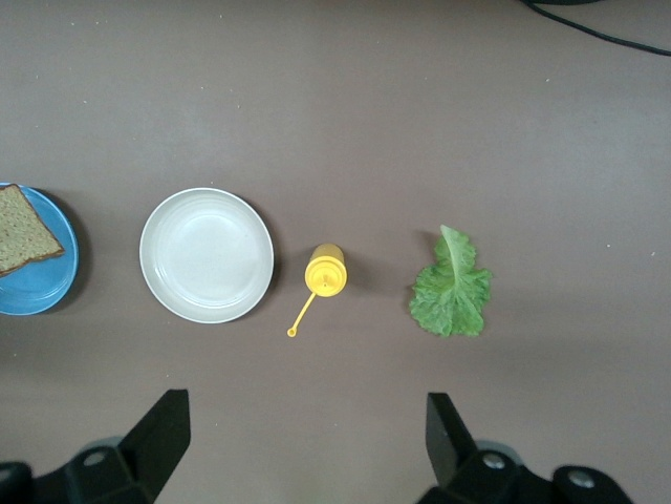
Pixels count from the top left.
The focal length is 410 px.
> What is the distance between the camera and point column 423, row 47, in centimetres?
55.6 centimetres
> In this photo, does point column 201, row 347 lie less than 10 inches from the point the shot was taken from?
no
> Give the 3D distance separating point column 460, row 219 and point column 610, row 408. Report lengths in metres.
0.373 metres
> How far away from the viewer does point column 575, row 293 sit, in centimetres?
59.2 centimetres
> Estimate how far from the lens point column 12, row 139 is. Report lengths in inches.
23.7 inches
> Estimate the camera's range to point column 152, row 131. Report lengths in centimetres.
59.1 centimetres
